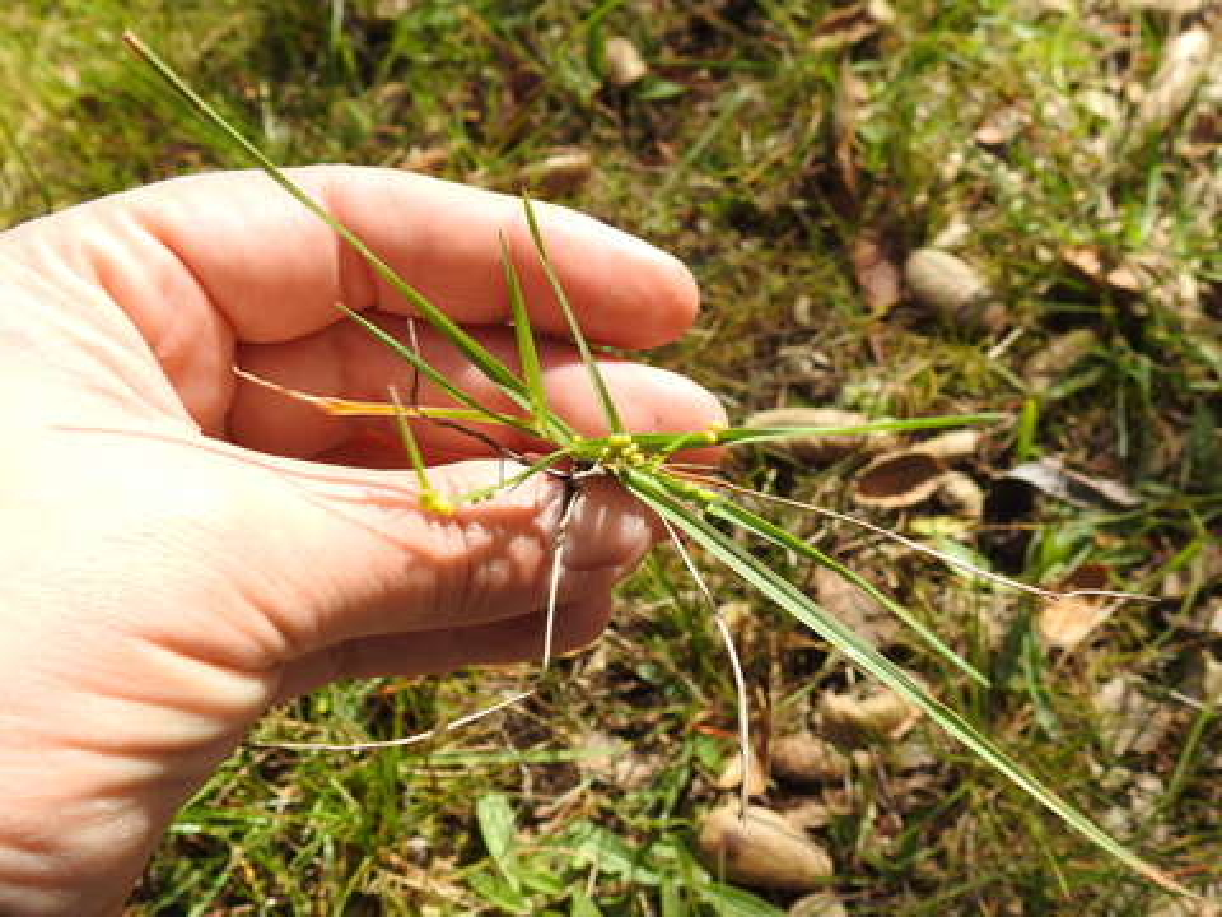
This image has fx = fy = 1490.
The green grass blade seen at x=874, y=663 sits 17.9 cm from the camera.
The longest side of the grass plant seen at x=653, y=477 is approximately 17.5 cm.
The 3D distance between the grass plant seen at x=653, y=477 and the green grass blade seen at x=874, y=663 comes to 3.8 cm.
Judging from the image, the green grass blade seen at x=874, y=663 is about 8.6 cm long.
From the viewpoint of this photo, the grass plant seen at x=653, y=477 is 19.5 cm away.
